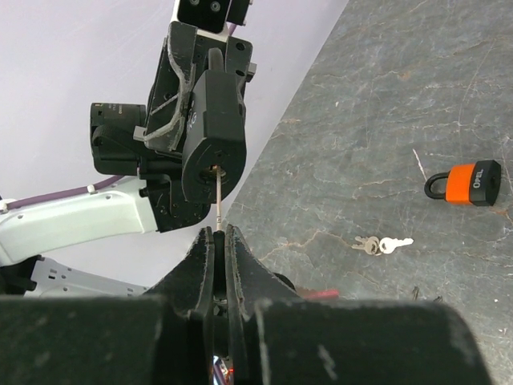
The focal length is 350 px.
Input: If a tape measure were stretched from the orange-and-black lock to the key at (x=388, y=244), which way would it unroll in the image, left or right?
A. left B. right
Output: A. left
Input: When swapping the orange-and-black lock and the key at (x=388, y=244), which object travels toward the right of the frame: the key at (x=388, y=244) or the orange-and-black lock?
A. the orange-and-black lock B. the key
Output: B. the key
